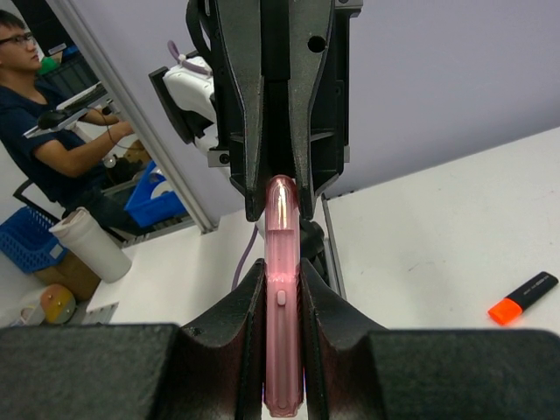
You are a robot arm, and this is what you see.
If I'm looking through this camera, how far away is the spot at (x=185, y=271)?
30.7 inches

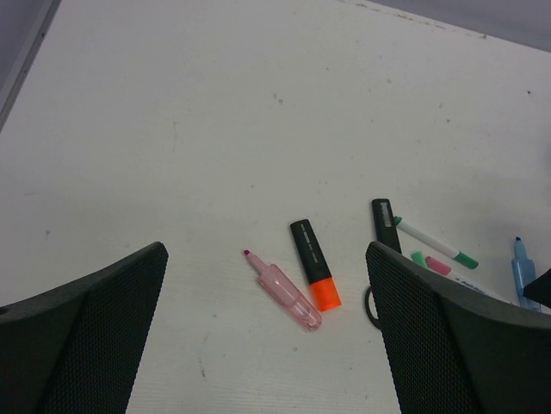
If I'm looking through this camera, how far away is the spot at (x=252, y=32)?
19.0 inches

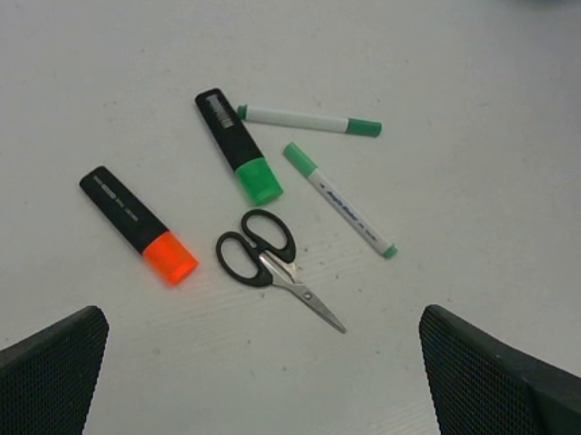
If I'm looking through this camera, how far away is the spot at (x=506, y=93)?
19.9 inches

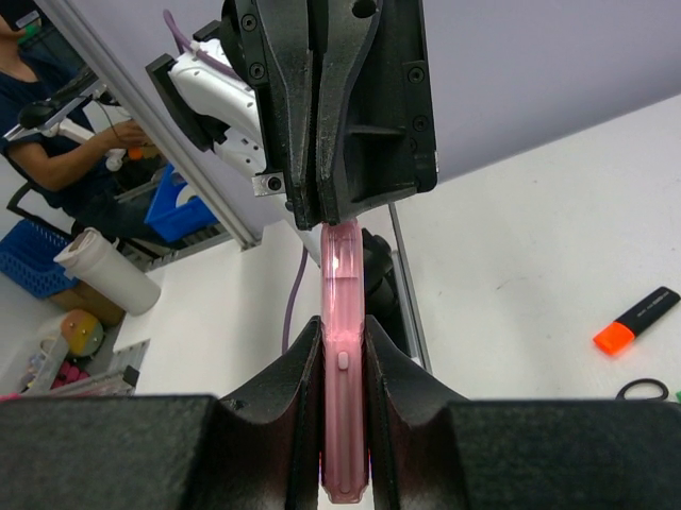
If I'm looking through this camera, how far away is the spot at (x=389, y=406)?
2.9 inches

